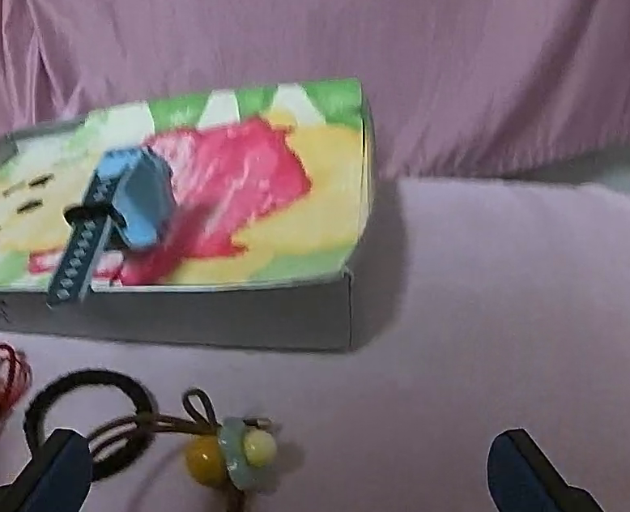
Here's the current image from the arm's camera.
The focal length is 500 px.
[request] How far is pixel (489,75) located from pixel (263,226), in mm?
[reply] About 817 mm.
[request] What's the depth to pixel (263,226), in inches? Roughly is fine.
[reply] About 11 in.
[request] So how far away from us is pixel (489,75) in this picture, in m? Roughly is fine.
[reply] About 0.91 m.
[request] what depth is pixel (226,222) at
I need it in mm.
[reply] About 281 mm.
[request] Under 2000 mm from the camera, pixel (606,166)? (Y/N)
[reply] Y.
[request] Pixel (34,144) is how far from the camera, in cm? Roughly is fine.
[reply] About 41 cm.
